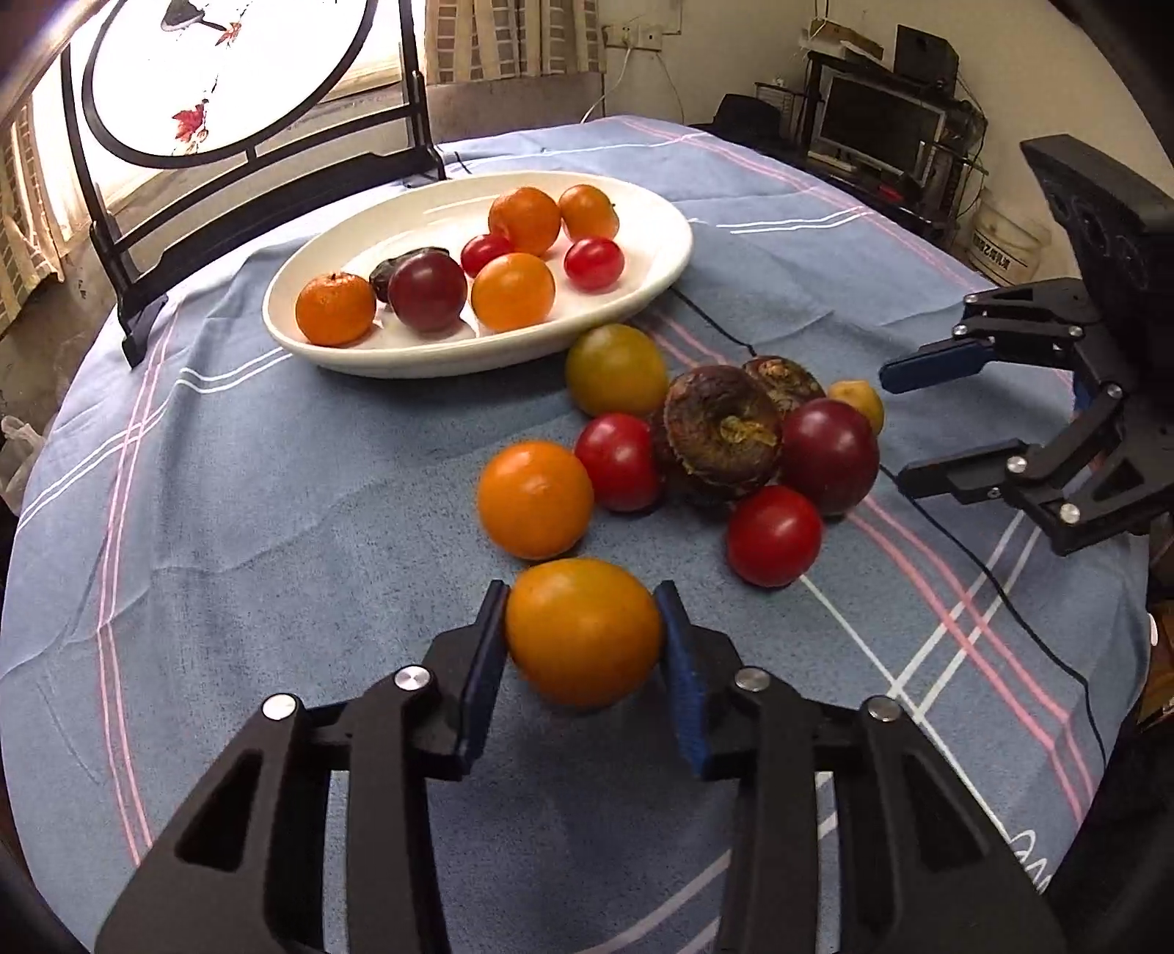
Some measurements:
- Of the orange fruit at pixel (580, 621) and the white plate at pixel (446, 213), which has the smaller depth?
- The orange fruit
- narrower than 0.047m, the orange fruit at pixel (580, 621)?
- Yes
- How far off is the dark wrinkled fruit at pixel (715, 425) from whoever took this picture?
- About 12cm
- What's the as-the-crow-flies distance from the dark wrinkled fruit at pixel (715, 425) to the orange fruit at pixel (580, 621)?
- About 6cm
